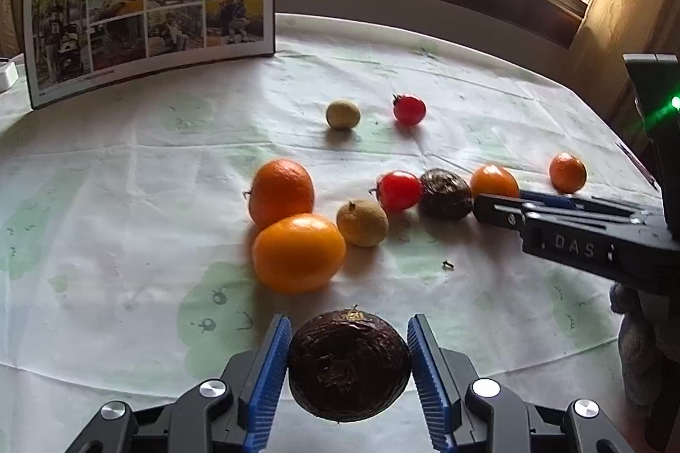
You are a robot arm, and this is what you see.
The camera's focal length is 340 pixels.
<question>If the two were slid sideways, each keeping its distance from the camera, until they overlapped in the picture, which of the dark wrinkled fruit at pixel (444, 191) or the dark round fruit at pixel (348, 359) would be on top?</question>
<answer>the dark round fruit</answer>
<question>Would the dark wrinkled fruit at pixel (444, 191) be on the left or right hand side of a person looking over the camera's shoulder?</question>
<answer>right</answer>
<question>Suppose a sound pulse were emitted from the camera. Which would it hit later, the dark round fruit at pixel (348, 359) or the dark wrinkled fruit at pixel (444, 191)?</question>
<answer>the dark wrinkled fruit</answer>
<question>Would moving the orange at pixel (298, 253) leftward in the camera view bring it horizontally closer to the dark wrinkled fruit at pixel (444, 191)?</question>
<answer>no</answer>
